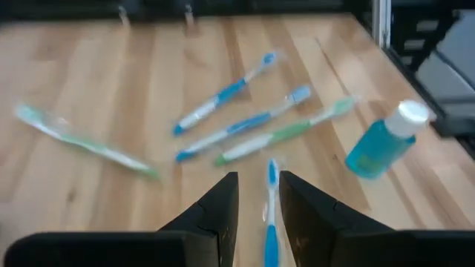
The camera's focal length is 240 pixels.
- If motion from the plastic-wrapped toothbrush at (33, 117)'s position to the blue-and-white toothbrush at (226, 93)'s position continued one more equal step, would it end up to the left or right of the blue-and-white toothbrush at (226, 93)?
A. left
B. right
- B.
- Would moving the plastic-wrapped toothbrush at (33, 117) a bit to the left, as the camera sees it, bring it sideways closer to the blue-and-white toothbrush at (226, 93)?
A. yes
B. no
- B.
